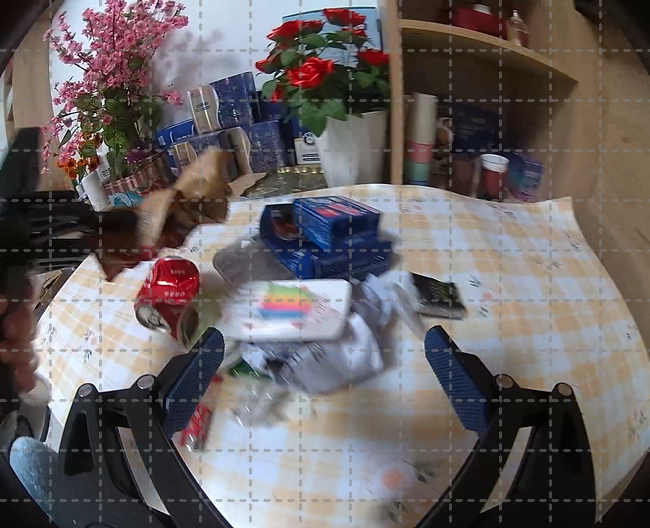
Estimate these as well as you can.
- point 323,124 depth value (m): 0.37
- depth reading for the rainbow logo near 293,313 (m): 0.19
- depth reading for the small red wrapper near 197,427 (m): 0.17
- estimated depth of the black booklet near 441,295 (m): 0.25
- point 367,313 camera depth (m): 0.20
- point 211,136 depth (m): 0.62
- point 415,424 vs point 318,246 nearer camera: point 415,424
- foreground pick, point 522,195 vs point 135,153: point 522,195
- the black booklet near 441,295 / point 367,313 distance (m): 0.10
